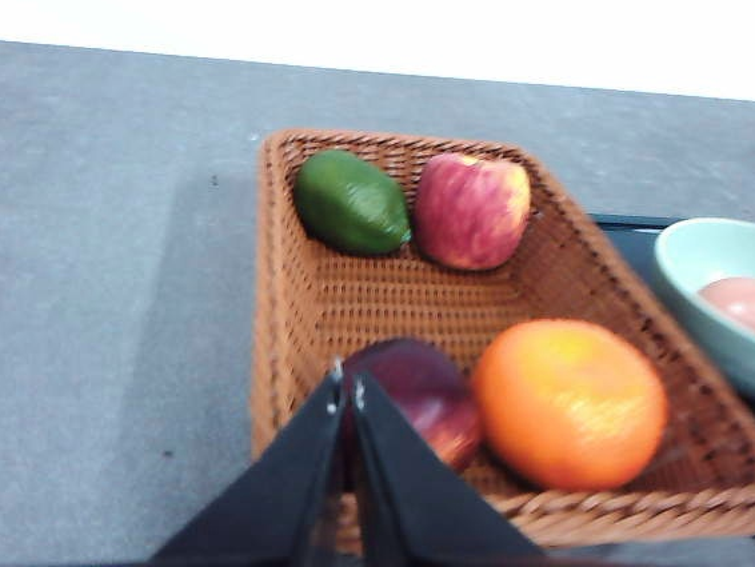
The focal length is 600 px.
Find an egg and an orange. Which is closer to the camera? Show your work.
Egg: at (738, 296), depth ≈ 37.4 cm
Orange: at (571, 399), depth ≈ 23.3 cm
Depths: 23.3 < 37.4
Answer: orange
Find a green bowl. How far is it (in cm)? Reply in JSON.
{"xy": [699, 252], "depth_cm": 38.9}
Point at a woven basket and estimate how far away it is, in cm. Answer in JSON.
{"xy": [326, 303], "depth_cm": 35.1}
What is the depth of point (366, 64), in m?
0.72
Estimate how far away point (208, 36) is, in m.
0.68
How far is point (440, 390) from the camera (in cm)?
22.8
